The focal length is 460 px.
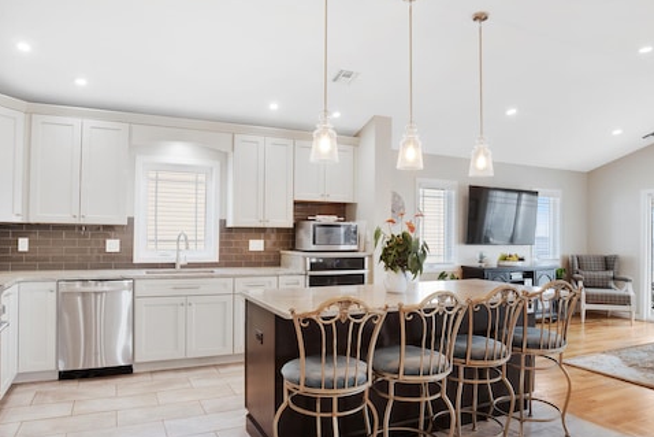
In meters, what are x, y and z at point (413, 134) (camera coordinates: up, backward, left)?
(0.55, -3.07, -0.58)

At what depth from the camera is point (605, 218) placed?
8001mm

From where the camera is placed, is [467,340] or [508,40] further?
[508,40]

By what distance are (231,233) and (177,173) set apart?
89cm

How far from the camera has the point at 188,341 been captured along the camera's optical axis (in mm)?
4374

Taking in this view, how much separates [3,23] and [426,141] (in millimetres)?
4767

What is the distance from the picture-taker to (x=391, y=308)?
253cm

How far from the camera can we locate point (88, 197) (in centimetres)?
434

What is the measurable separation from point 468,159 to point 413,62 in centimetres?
292

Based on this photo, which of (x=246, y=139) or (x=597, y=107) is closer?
(x=246, y=139)

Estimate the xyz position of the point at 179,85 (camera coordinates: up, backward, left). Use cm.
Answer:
(125, -433, 139)

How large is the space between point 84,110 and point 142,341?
2260 mm

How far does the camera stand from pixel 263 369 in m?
2.77

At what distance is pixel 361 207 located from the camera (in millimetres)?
5402

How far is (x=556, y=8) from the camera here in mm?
3744

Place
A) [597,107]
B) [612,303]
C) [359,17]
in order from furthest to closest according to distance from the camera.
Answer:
[612,303]
[597,107]
[359,17]

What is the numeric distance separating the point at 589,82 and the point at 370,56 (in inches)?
107

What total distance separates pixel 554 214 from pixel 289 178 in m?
5.21

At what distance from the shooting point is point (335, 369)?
2166mm

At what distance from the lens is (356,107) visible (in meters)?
5.05

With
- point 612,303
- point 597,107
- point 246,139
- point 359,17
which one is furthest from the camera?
point 612,303

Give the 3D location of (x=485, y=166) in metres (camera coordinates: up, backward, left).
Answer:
(0.37, -3.31, -1.13)

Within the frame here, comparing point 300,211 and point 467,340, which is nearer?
point 467,340
